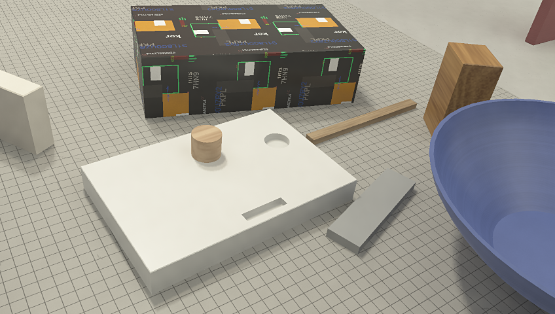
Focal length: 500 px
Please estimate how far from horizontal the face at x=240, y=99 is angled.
approx. 90°
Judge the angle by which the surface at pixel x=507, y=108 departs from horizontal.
approx. 65°
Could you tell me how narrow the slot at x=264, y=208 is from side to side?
approx. 8 mm
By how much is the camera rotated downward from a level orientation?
approx. 37°
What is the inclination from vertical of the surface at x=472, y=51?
approx. 90°
